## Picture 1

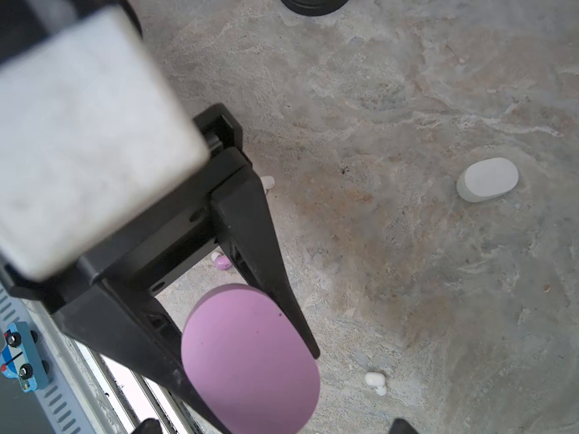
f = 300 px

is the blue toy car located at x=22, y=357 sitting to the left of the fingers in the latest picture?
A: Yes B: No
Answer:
A
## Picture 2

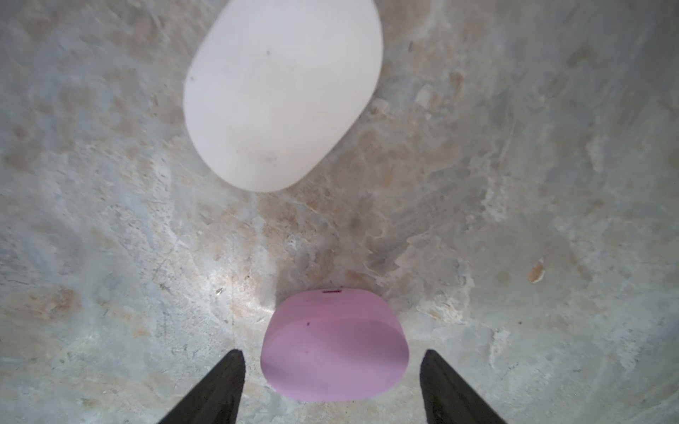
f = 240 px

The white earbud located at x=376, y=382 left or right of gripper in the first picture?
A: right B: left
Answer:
A
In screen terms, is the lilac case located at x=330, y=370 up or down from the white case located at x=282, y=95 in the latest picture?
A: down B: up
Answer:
A
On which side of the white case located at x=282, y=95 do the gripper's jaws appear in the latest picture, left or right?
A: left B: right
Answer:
B
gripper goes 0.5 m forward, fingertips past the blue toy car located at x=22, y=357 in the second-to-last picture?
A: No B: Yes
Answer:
B
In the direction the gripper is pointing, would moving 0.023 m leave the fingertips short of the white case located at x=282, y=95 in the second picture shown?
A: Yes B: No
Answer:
B
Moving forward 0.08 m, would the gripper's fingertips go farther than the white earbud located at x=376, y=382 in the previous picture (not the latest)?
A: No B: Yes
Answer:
A
